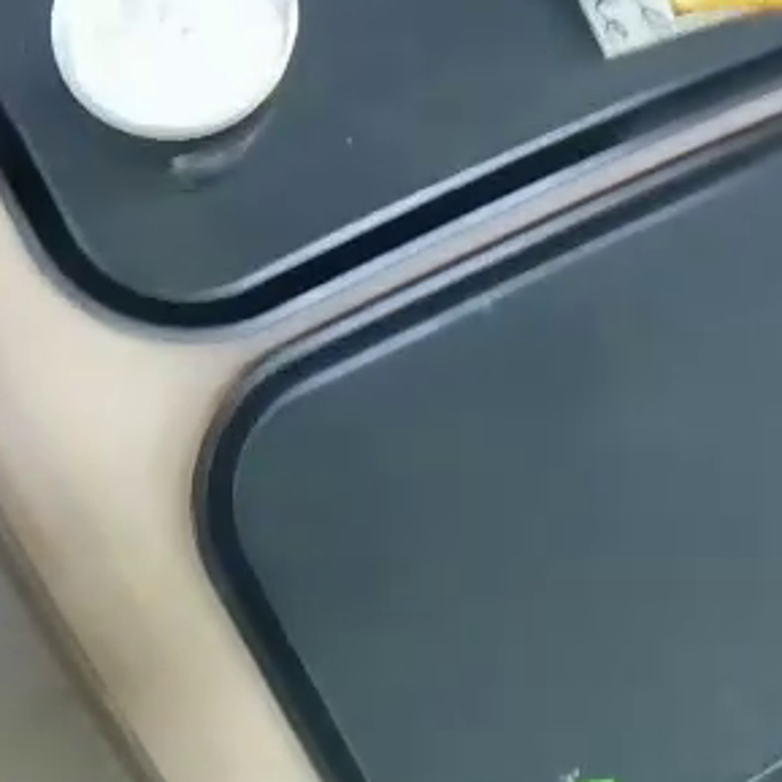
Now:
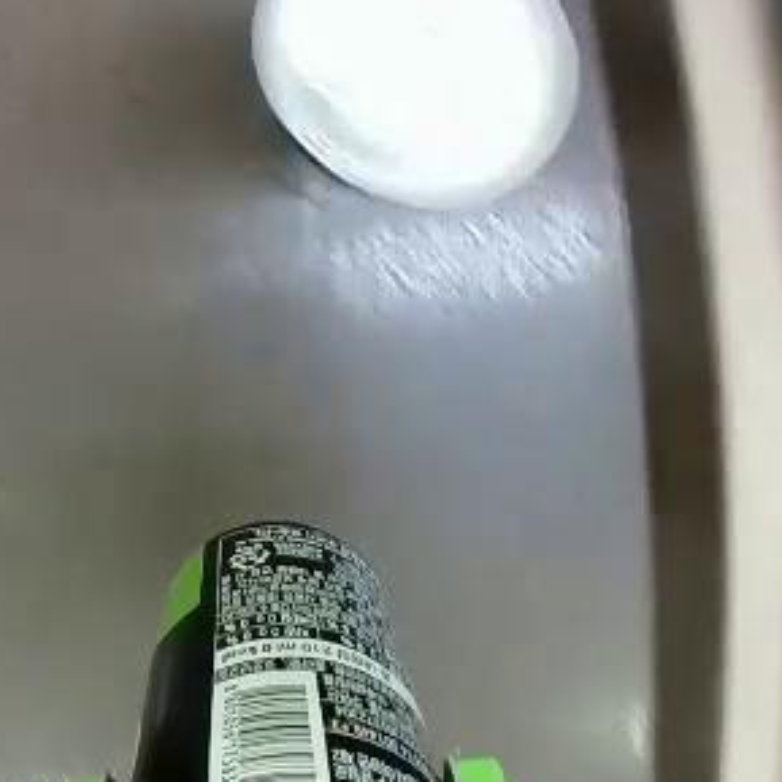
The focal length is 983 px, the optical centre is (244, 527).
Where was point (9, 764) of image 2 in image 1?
out of view
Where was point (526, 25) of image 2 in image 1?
out of view
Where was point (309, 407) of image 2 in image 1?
out of view
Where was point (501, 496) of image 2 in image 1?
out of view
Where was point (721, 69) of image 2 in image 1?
out of view
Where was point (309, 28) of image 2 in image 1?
out of view
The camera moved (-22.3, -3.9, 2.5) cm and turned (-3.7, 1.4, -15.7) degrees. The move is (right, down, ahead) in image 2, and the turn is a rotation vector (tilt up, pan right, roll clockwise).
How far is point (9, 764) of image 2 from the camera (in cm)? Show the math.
In image 1: out of view, so can't triangulate
Depth by eye ≈ 33.5 cm
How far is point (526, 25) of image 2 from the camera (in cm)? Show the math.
In image 1: out of view, so can't triangulate
Depth by eye ≈ 14.8 cm
